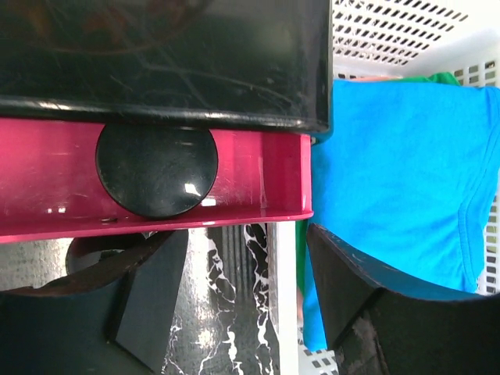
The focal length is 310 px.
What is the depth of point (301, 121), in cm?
11.6
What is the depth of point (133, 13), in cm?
9.0
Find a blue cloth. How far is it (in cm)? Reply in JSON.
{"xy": [405, 171], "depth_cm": 25.3}
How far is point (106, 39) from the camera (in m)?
0.087
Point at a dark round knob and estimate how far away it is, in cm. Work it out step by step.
Location: (157, 169)
Endpoints: (98, 169), (216, 173)
Apparent size = sqrt((216 - 98)**2 + (173 - 169)**2) = 118 px
Actual size ~ 4.1 cm
Distance = focal length * actual size / apparent size = 310 * 4.1 / 118 = 10.8 cm
